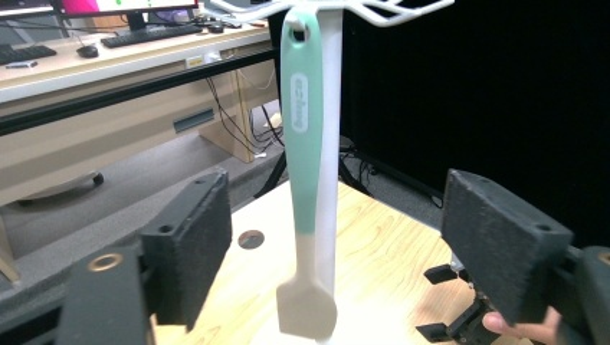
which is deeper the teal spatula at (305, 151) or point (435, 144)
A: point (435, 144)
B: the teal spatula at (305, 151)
A
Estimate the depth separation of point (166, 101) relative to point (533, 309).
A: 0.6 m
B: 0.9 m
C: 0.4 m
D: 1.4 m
D
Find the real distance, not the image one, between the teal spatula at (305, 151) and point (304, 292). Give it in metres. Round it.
0.1 m
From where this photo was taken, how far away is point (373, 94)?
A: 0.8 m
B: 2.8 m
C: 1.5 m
C
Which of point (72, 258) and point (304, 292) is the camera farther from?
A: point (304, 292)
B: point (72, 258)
B
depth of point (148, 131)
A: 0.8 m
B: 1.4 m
B
